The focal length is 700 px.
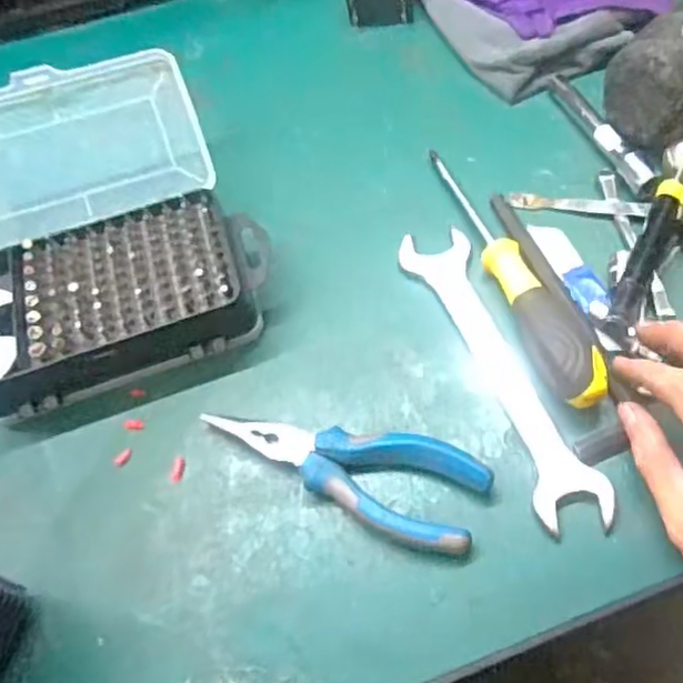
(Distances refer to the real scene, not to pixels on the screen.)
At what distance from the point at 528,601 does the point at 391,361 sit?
150 mm

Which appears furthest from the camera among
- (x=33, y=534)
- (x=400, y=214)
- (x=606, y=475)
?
(x=400, y=214)

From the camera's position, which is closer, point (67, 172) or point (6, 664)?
point (6, 664)

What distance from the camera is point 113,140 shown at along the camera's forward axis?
46.6 centimetres

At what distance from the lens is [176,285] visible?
1.345 ft

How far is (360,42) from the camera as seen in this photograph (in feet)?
1.789

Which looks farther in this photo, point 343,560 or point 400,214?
point 400,214

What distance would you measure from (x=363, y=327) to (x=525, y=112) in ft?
0.656

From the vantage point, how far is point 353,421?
1.275 ft

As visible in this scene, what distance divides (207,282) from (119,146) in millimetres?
127

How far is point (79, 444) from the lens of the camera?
1.365ft

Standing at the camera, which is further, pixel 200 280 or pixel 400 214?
pixel 400 214

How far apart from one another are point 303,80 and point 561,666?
86.0 centimetres

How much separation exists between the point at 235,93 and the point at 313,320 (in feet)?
0.681

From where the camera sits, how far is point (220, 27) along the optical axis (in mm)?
577

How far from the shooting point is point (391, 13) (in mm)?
541

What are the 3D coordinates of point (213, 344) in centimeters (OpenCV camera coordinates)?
(-6.8, 0.1, 41.1)

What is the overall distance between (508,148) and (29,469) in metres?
0.349

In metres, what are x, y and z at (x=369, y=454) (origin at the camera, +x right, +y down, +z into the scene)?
(0.017, 0.058, 0.364)

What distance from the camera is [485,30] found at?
49.5cm

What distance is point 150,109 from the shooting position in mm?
462

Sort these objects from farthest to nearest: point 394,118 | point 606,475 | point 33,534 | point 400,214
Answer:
point 394,118 > point 400,214 > point 33,534 > point 606,475

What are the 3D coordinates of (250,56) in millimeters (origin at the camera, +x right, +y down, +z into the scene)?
(-66, -220, 553)
